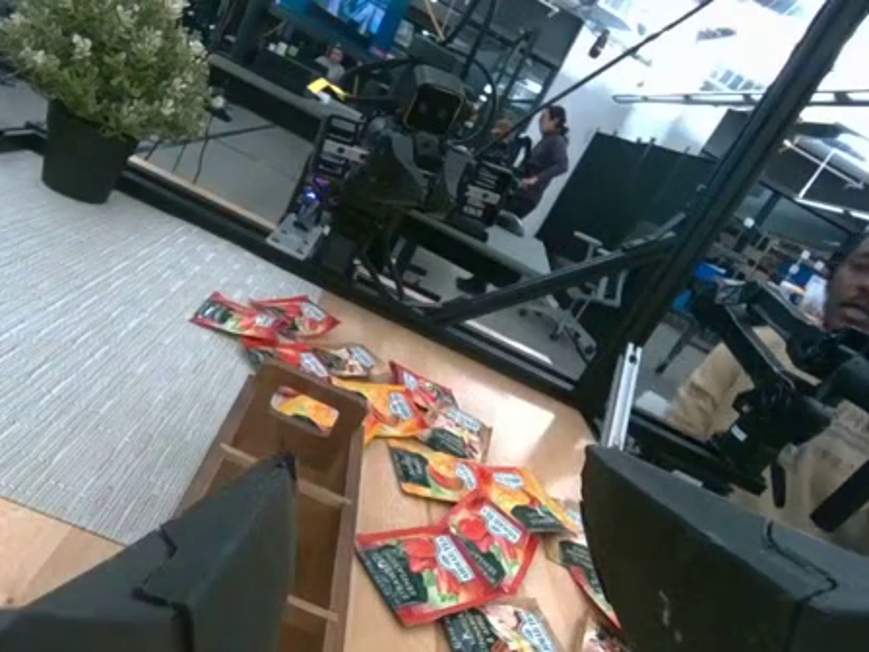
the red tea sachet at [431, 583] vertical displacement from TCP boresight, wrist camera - down by 18.8 cm
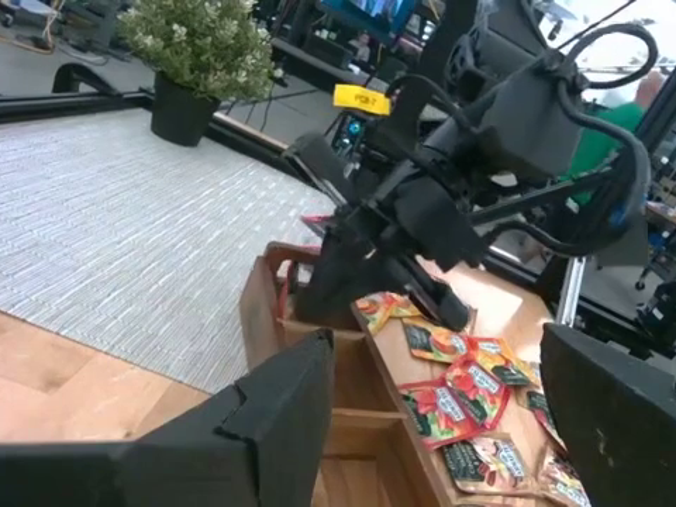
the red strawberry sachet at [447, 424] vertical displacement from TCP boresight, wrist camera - down by 19.1 cm
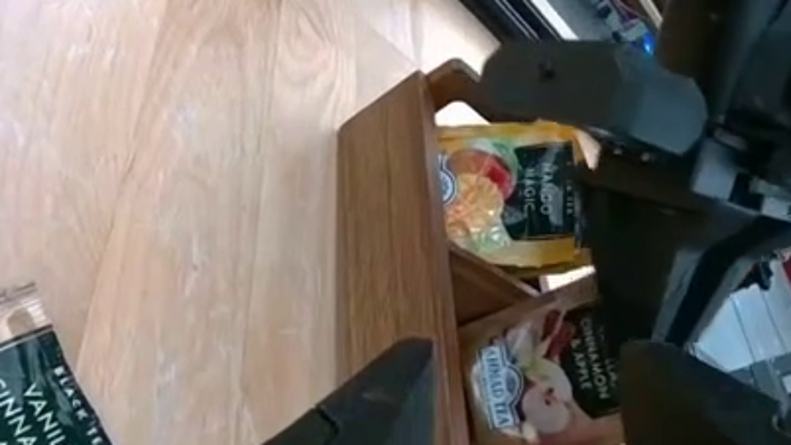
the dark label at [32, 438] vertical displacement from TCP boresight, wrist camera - down by 3.2 cm
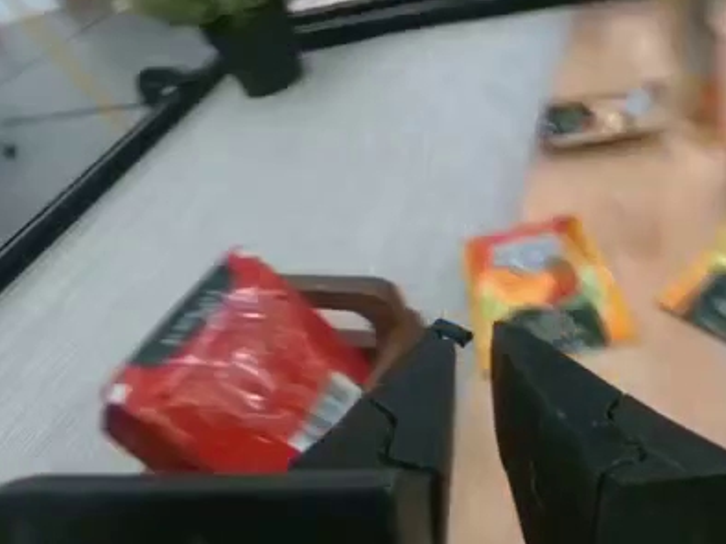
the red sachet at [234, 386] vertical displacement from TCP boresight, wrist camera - down by 5.1 cm
